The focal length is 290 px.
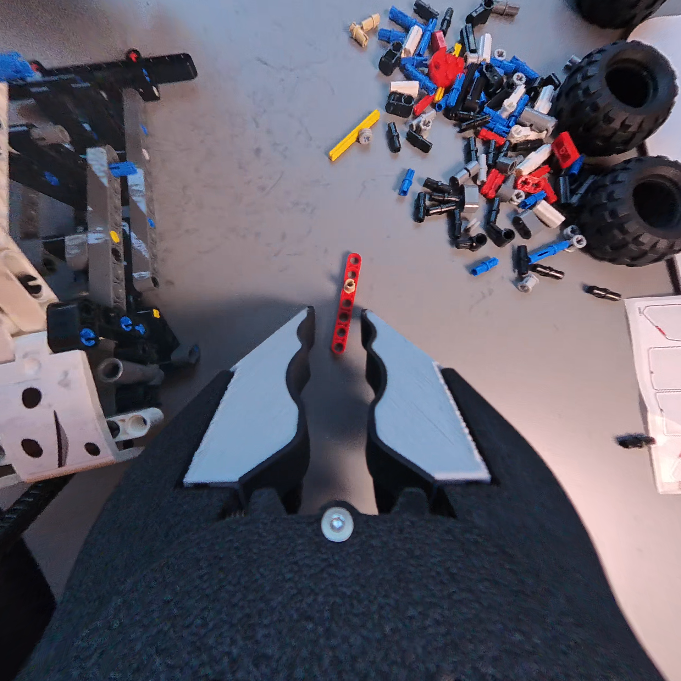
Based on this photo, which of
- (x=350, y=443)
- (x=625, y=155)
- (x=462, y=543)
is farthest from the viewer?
(x=625, y=155)

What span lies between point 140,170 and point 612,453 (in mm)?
287

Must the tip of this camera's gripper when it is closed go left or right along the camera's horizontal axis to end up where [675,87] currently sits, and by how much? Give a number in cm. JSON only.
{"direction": "right", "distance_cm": 17.5}

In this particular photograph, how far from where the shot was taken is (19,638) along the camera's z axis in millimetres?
122

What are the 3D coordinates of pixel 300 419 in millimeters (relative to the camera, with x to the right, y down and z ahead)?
(-11, 21, 77)

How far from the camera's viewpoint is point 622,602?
0.146 meters

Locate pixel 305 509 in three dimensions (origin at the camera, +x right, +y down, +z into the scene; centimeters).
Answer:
(-1.8, 8.5, 14.5)

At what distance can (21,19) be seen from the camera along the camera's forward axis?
162 millimetres

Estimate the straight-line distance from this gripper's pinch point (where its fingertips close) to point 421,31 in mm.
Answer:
174

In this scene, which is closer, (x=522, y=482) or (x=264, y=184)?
(x=522, y=482)

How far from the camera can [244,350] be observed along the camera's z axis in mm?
152

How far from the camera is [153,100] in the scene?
160 mm

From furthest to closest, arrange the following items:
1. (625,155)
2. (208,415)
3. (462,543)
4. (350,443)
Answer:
(625,155) → (350,443) → (208,415) → (462,543)

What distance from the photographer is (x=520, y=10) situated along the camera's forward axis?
179mm

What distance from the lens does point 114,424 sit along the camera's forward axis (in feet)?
0.286

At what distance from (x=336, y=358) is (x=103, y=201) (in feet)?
0.392

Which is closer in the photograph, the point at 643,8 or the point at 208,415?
the point at 208,415

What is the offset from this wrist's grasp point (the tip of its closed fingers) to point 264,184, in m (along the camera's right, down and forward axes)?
(-0.043, -0.074, 0.008)

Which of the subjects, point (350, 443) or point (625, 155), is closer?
point (350, 443)

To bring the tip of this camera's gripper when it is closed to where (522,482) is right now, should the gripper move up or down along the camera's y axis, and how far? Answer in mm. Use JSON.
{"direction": "down", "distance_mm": 46}

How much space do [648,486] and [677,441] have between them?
29 mm

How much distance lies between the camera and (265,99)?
0.543 ft

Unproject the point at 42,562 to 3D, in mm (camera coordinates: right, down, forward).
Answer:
(-143, 106, 137)

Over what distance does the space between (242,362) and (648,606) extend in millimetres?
235

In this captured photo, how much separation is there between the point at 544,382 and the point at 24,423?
0.693 feet

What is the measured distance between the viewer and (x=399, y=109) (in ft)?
0.537

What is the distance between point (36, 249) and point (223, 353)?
8.0cm
